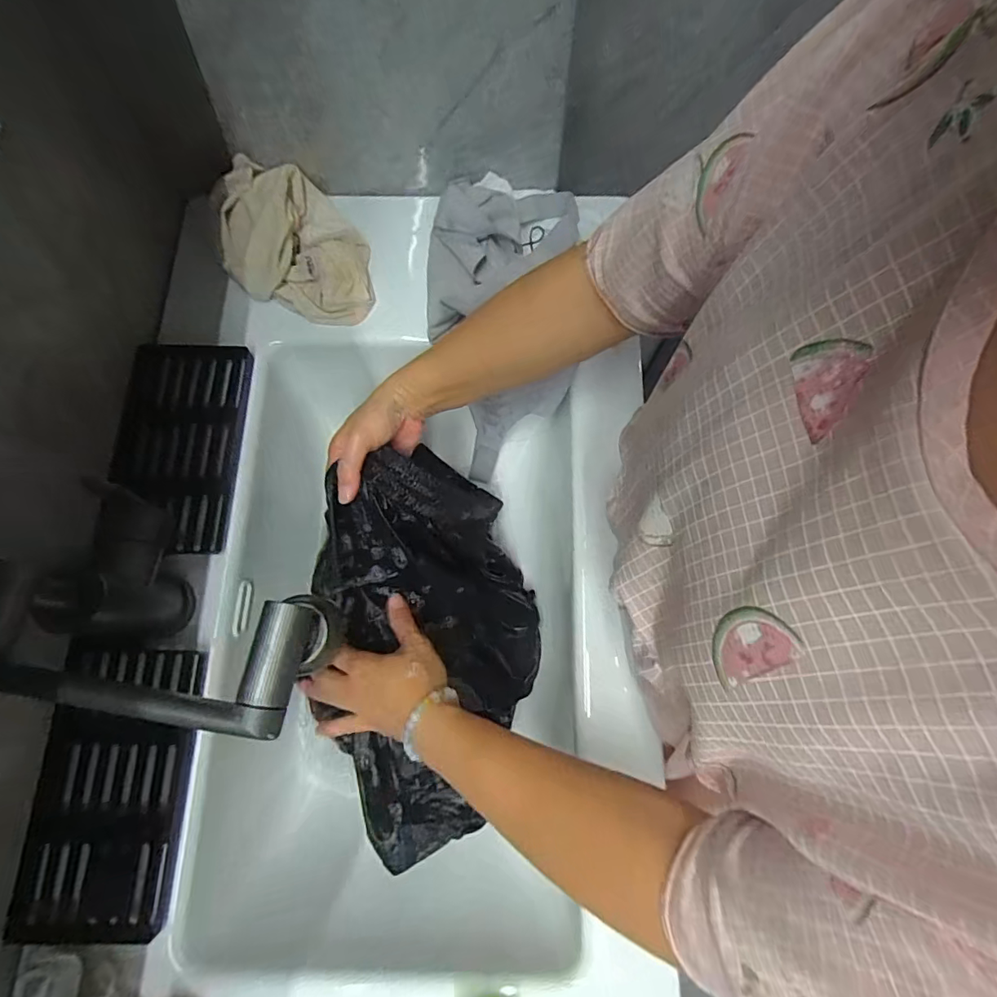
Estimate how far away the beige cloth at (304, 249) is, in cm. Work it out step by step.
Edges: (219, 180), (363, 320)
Physical size ≈ 20.7 cm
Apparent size = sqrt((363 - 219)^2 + (320 - 180)^2) = 201 px
Focal length ≈ 500 px
Depth = focal length * physical size / apparent size = 500 * 20.7 / 201 = 51.5 cm
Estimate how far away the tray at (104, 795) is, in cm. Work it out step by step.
Edges: (132, 648), (83, 944)
Physical size ≈ 24.2 cm
Apparent size = sqrt((132 - 83)^2 + (944 - 648)^2) = 300 px
Depth = focal length * physical size / apparent size = 500 * 24.2 / 300 = 40.3 cm
